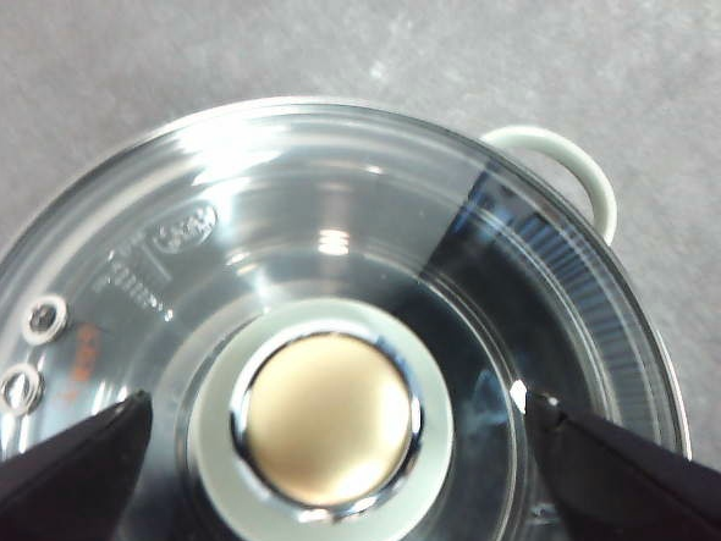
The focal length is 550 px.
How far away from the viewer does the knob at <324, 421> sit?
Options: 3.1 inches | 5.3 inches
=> 5.3 inches
